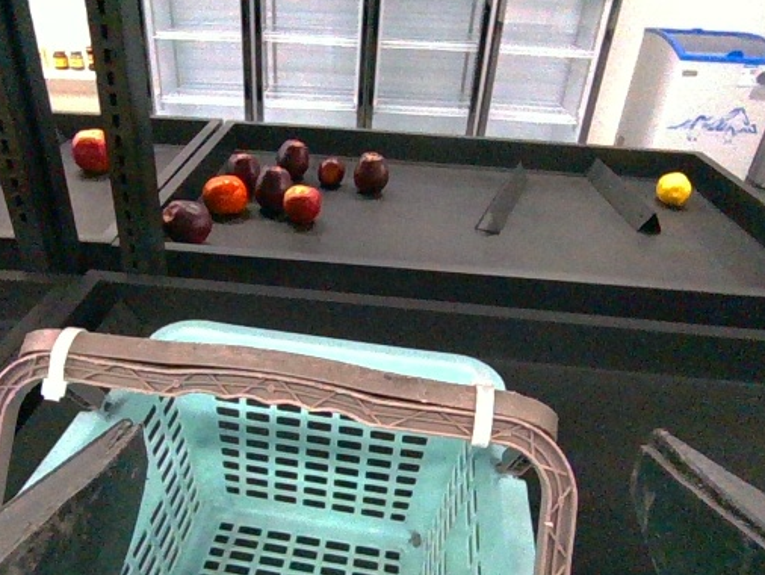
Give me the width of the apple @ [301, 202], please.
About 75mm
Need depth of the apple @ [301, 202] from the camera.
About 1190mm
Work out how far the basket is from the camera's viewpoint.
About 563mm
